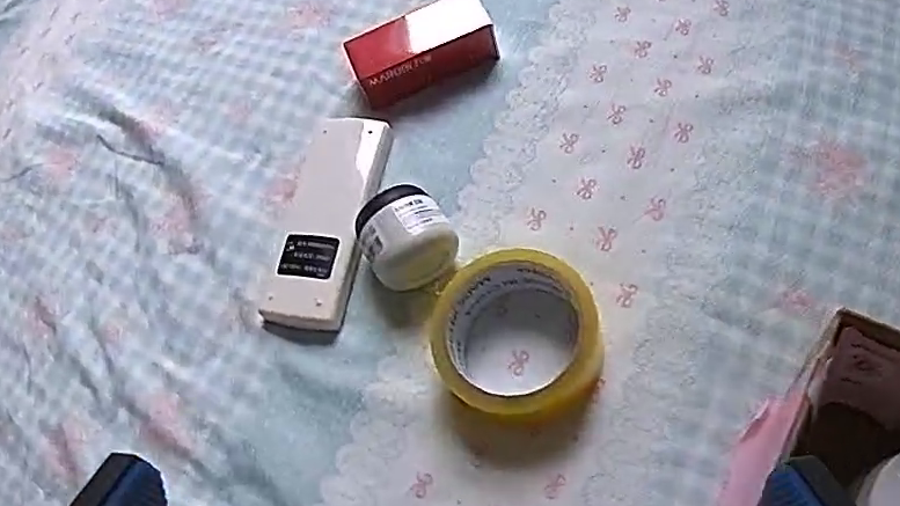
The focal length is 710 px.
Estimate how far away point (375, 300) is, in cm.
45.9
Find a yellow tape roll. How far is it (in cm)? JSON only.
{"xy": [517, 341], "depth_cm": 43.1}
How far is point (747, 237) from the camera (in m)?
0.420
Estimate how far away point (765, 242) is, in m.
0.416
